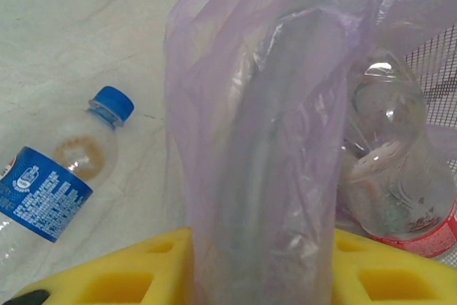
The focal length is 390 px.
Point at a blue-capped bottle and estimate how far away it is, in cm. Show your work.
Pixel: (31, 202)
Endpoints: (6, 168), (71, 218)
Span in the image = sqrt((71 - 6)^2 + (218 - 168)^2) = 82 px
Actual span ≈ 5.3 cm
Distance = focal length * actual span / span in the image = 390 * 5.3 / 82 = 25.2 cm
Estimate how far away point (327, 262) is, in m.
0.071
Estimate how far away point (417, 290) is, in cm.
6.7
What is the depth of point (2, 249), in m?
0.278
